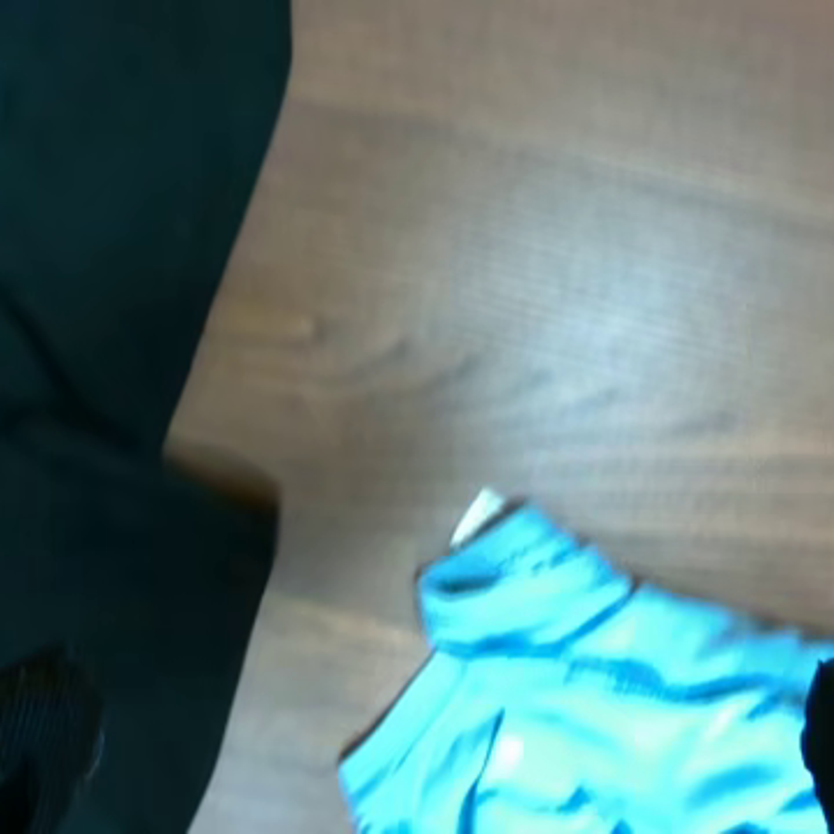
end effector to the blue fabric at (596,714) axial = 17.8 cm.
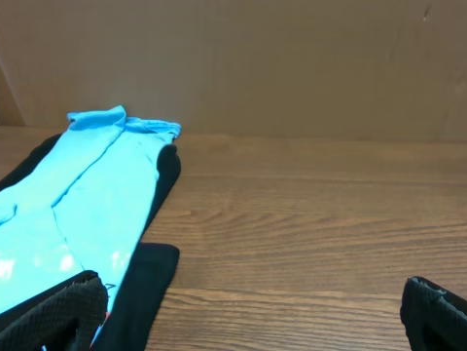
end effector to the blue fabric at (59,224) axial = 21.7 cm.
